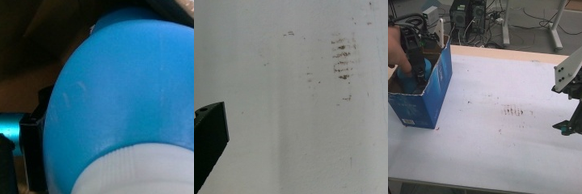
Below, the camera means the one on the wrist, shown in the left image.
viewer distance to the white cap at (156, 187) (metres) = 0.048
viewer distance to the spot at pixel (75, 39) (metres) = 0.225
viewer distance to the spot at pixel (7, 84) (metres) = 0.149
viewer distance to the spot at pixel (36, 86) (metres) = 0.172
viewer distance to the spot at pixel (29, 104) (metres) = 0.146
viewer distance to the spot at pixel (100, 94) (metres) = 0.068
